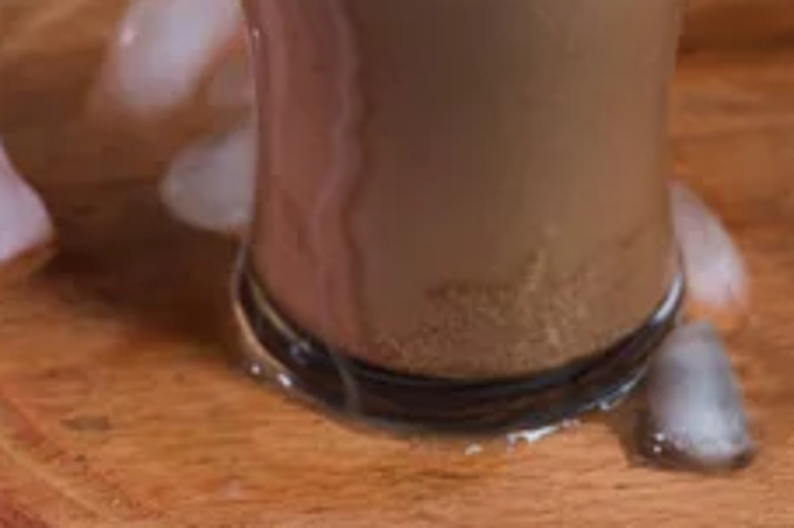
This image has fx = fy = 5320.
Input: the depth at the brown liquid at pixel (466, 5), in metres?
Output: 0.759 metres
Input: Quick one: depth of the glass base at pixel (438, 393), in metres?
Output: 0.800 metres
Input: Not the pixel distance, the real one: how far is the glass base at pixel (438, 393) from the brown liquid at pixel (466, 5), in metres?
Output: 0.072 metres
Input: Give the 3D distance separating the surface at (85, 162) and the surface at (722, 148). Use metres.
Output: 0.101 metres
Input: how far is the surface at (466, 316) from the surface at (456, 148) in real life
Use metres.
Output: 0.032 metres
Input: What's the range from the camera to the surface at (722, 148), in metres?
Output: 0.845 metres
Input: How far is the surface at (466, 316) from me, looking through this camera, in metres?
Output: 0.799 metres
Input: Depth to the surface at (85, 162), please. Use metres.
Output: 0.849 metres
